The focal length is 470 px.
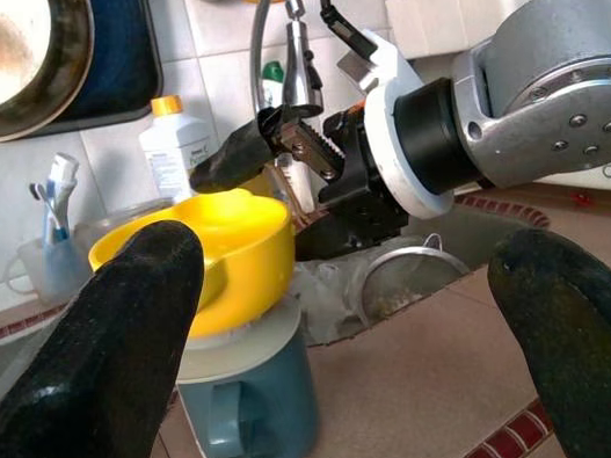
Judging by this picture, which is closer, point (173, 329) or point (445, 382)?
point (173, 329)

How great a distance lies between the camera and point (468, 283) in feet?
1.55

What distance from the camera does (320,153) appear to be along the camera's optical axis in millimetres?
235

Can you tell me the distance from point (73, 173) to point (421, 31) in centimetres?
54.3

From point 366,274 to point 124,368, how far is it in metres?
0.67

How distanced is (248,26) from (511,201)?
0.50m

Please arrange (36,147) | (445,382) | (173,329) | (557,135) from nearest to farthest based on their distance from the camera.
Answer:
(173,329) → (557,135) → (445,382) → (36,147)

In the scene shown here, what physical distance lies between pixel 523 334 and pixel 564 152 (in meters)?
0.12

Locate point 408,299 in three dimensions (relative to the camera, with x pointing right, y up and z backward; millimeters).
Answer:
(160, -110, -728)

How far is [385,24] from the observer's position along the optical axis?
0.88 metres

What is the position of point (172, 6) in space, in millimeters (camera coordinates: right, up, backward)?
(-199, 331, -679)

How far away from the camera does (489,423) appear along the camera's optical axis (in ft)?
0.98

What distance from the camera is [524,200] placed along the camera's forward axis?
664 mm

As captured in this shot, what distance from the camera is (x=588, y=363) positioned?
73 millimetres

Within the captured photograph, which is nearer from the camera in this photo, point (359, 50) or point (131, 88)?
point (359, 50)

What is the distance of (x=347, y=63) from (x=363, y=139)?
56mm

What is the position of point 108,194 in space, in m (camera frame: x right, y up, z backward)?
(-0.288, 0.051, -0.677)

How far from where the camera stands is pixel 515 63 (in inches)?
6.79

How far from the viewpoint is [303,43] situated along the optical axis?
56.9 centimetres

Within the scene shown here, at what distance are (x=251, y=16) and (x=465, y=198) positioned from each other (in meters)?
0.46

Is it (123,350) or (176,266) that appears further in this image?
(176,266)

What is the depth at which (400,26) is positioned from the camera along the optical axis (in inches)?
29.00

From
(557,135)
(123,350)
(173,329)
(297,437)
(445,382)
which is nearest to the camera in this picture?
(123,350)
